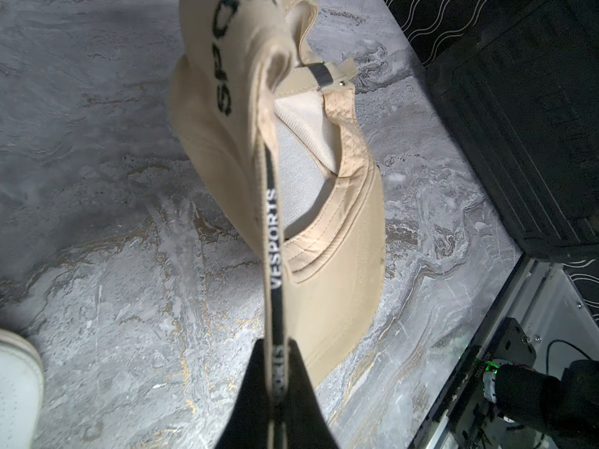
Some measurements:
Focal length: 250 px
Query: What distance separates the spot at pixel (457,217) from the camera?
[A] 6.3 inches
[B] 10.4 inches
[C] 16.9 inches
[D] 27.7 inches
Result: C
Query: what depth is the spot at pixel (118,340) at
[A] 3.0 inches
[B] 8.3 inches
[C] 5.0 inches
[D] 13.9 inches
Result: B
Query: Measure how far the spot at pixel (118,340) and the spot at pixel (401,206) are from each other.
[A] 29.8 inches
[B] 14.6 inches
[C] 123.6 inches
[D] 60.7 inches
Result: B
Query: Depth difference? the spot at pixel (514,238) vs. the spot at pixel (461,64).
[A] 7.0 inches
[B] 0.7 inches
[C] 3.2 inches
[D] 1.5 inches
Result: C
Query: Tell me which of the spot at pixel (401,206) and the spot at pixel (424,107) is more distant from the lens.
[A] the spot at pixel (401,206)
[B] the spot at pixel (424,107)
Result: B
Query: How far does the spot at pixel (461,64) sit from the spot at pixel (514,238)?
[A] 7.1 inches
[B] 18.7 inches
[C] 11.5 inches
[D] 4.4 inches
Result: C
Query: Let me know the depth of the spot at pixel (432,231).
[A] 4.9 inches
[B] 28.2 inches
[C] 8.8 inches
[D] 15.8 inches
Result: D
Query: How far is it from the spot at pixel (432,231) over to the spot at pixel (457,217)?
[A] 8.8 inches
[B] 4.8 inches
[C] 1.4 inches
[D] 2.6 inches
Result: D
